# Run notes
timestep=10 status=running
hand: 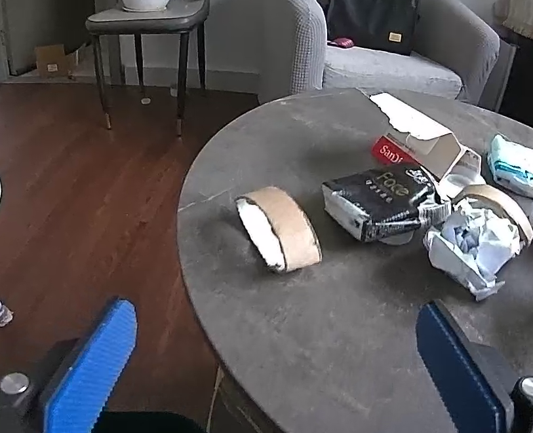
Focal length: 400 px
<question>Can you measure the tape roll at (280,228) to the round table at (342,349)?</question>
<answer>It's about 2.7 in.</answer>
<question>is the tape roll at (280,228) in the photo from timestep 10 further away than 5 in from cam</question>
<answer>Yes</answer>
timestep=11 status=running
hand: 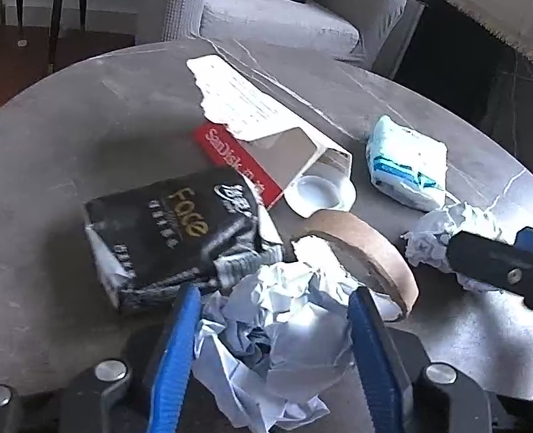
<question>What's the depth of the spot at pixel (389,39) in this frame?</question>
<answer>56.6 in or so.</answer>
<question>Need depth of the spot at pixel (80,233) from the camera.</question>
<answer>The spot at pixel (80,233) sits about 6.7 in away.</answer>
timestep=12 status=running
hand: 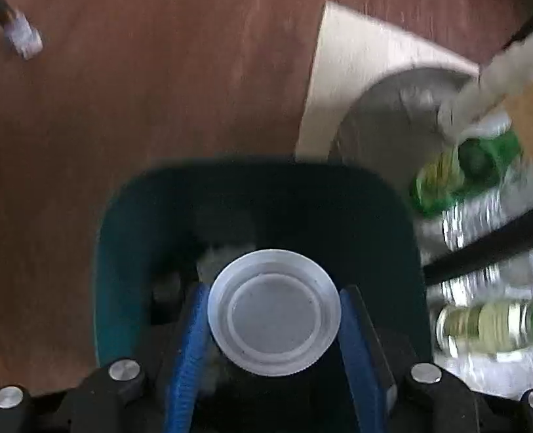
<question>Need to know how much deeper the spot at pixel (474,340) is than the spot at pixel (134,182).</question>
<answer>It's 4.1 in deeper.</answer>
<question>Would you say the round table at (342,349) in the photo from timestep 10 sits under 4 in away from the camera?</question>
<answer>No</answer>
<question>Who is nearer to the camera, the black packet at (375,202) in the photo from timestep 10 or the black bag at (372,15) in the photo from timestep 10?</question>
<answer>I'd say the black packet.</answer>
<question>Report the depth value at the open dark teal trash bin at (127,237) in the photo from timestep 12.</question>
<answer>The camera is 11.6 in from the open dark teal trash bin at (127,237) in the photo from timestep 12.</answer>
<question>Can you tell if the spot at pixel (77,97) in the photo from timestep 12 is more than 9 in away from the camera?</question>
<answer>Yes</answer>
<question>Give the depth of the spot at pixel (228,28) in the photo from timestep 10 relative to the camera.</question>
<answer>Its depth is about 62.8 in.</answer>
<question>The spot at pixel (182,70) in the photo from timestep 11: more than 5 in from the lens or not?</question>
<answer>Yes</answer>
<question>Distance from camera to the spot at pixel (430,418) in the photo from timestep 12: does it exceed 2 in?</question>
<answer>Yes</answer>
